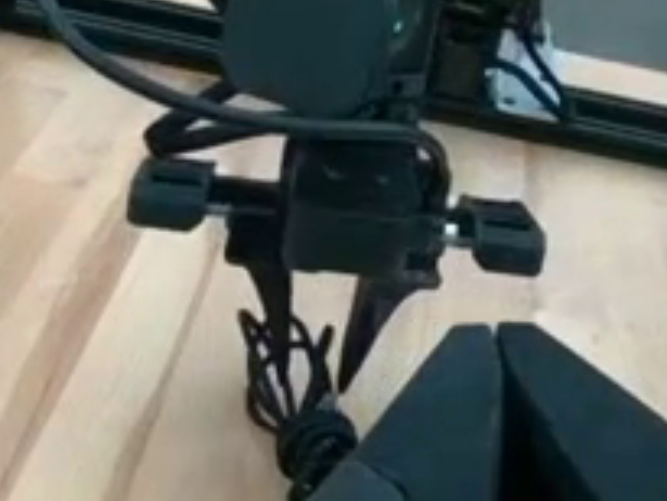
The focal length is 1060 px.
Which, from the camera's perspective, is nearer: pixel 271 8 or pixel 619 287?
pixel 271 8

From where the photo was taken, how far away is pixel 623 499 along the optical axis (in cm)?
6.7

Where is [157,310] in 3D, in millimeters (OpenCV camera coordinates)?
(-93, 31, 569)

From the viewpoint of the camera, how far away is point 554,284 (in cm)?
64.7

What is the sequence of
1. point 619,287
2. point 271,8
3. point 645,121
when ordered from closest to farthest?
1. point 271,8
2. point 619,287
3. point 645,121

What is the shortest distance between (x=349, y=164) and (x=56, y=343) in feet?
0.725

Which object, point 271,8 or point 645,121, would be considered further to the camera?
point 645,121

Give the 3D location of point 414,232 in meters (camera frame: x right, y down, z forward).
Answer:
(0.031, -0.007, 0.390)

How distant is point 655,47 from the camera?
10.088 ft

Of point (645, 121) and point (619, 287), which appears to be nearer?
point (619, 287)

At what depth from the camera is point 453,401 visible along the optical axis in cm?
8.4

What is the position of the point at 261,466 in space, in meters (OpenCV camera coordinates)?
(-0.032, 0.099, 0.493)

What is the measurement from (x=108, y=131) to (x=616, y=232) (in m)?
0.351

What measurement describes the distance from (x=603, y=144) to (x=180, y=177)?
1.441 feet

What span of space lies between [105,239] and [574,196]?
0.328 m

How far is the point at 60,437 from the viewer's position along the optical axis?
0.487m

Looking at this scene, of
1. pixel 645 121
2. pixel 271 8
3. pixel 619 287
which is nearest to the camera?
pixel 271 8

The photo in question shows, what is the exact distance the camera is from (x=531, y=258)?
0.454m

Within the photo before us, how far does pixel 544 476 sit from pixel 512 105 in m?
0.732

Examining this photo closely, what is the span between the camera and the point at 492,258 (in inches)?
17.95

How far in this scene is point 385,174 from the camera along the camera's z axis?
389 mm

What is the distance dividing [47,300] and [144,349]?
62mm

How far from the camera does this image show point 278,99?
364 mm
